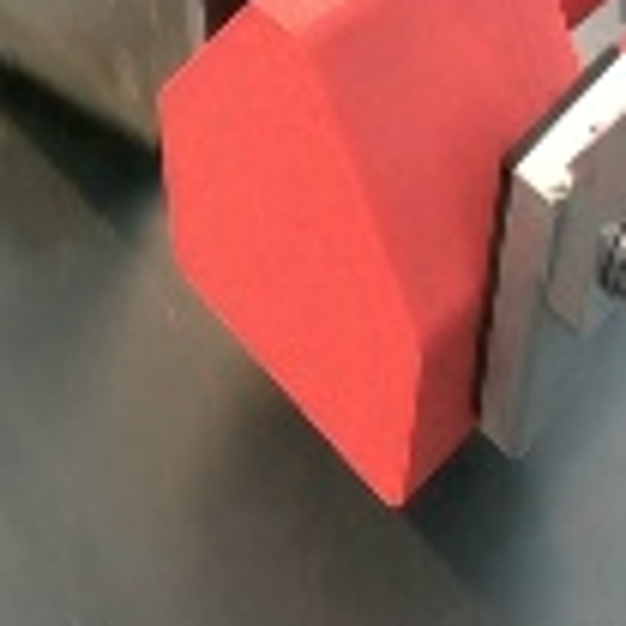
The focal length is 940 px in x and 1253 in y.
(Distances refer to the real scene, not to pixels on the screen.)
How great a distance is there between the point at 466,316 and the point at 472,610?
3.8cm

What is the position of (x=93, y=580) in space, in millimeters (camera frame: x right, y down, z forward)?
(-35, 32, 149)

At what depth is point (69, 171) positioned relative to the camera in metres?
0.20

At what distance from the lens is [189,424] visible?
0.537 feet

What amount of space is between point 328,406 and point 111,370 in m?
0.05

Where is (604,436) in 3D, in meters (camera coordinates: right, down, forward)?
(0.050, 0.016, 0.158)

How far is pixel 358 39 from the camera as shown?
12.0 centimetres

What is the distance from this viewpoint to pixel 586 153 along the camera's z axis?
112 millimetres

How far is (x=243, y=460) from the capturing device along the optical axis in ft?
0.52

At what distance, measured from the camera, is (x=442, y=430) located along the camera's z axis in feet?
0.44

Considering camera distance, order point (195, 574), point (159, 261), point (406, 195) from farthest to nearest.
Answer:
point (159, 261) → point (195, 574) → point (406, 195)

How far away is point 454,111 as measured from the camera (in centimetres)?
12.7

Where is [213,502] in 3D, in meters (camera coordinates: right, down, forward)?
(-0.016, 0.024, 0.155)

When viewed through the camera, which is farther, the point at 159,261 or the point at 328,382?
the point at 159,261

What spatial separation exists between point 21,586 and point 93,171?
0.242ft

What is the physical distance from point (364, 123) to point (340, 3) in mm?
12

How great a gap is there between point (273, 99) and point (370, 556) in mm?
57

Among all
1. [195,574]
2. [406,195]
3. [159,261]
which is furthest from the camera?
[159,261]

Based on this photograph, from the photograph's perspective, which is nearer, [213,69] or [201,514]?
[213,69]

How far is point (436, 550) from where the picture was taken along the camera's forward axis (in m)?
0.15

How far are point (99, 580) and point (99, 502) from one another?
0.01 m

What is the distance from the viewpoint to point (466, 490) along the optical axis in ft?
0.51
